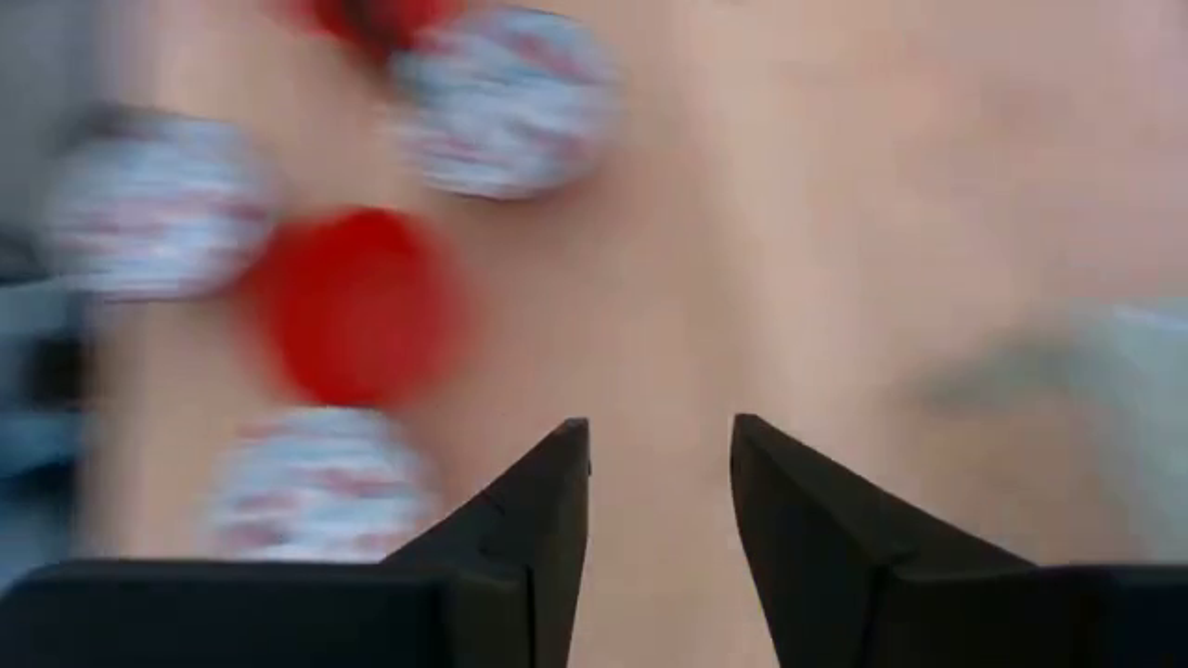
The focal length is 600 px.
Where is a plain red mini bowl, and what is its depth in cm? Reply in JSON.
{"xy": [357, 295], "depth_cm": 38.1}
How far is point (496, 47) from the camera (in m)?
0.361
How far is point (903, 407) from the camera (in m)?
0.315
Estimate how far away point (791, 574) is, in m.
0.079
